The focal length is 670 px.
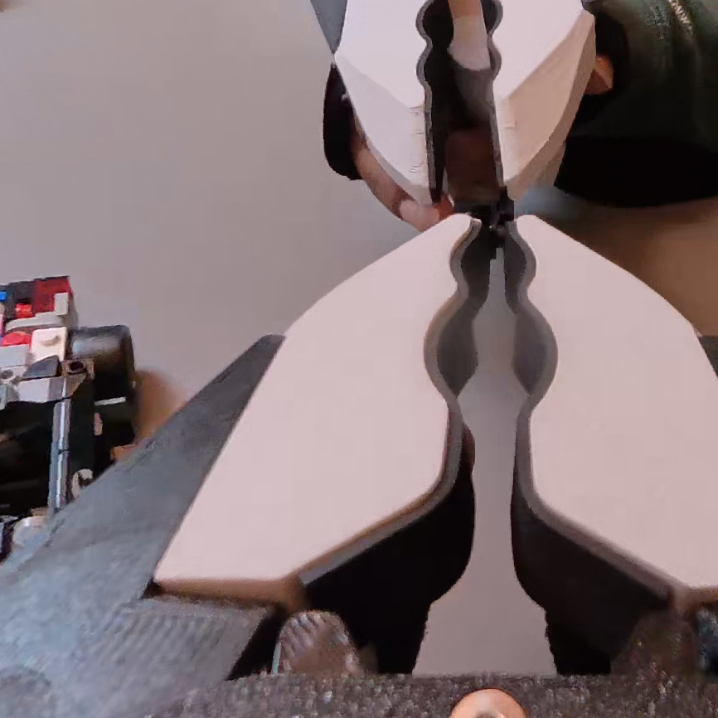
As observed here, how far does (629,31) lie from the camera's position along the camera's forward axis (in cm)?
28.6

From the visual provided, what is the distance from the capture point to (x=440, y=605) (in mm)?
198

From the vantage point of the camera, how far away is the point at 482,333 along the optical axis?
266 millimetres

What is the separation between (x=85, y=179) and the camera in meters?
0.30

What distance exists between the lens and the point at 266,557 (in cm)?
7.1

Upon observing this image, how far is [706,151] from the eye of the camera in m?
0.35

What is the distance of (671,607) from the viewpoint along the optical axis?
61 mm

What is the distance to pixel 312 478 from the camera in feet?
0.26

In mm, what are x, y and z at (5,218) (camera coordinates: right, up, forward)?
(-128, 57, 284)

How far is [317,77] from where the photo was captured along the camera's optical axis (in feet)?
1.26
